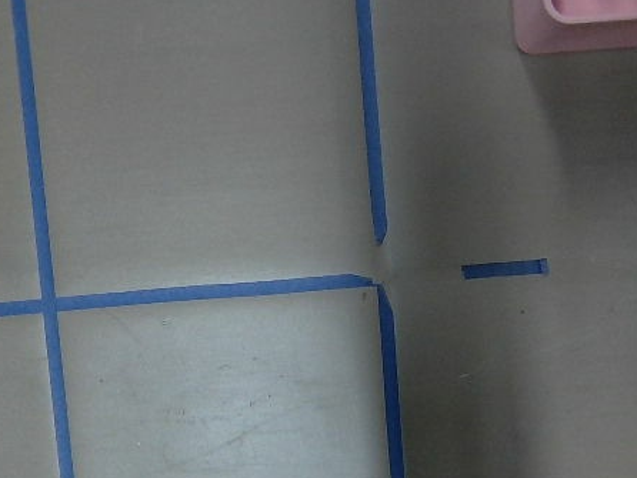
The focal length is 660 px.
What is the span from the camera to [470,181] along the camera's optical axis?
0.463 metres

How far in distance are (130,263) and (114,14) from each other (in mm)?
174

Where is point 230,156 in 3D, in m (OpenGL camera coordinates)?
(-0.062, 0.058, -0.473)

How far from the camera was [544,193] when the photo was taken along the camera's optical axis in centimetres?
46.0

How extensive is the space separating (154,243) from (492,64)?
0.268 meters

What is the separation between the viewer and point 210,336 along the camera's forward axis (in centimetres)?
47.7

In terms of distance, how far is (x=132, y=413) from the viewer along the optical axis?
48.2cm

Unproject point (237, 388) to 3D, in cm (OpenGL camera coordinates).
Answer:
(-5.8, -10.8, -47.7)

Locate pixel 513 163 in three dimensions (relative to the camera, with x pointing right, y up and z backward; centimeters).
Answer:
(13.7, 5.3, -46.0)

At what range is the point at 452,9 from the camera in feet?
1.511

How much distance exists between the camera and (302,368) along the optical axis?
47.3 centimetres

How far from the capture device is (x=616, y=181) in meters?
0.456

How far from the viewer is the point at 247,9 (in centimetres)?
46.9

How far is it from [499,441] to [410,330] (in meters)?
0.103

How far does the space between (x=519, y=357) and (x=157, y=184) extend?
0.933ft

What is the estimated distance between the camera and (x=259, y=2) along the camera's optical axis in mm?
468

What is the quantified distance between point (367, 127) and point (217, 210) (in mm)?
121

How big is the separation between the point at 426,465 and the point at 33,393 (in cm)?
28.9
